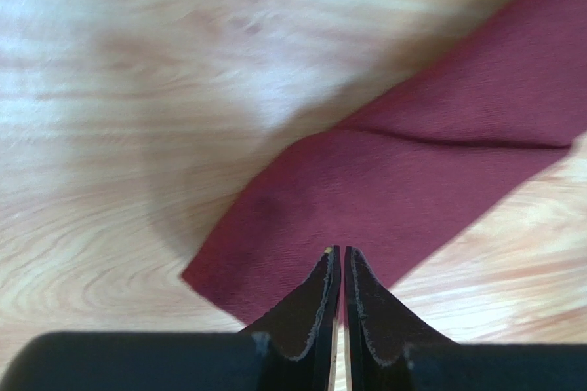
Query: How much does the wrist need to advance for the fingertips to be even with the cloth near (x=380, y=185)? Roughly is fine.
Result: Around 4 cm
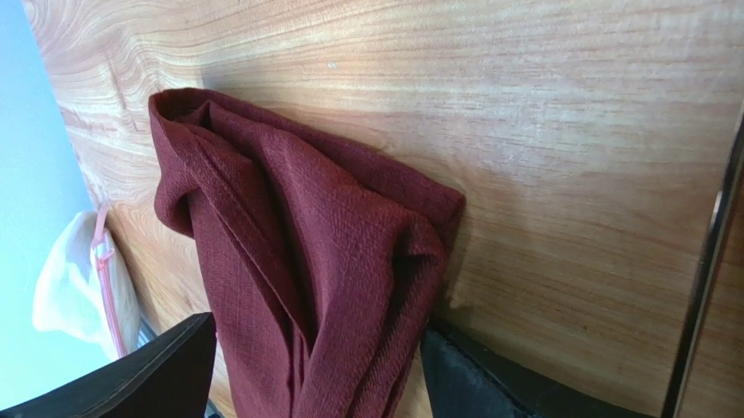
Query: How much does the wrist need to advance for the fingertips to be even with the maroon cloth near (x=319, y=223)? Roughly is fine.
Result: Around 2 cm
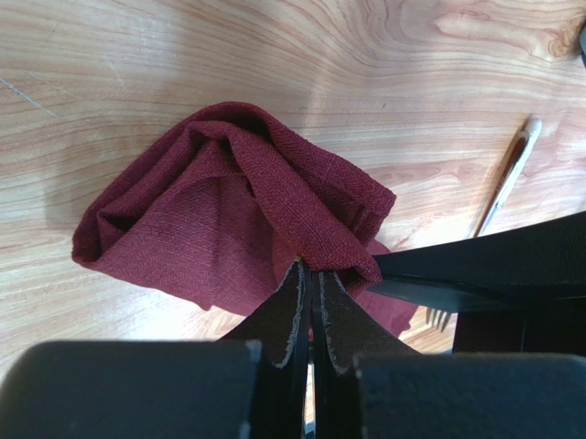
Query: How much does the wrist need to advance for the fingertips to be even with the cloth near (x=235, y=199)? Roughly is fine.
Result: Around 3 cm
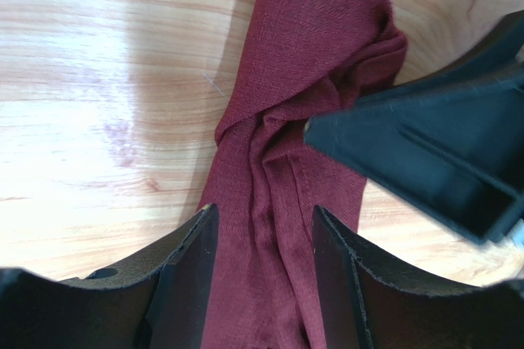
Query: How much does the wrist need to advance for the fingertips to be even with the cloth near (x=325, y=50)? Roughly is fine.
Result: Around 7 cm
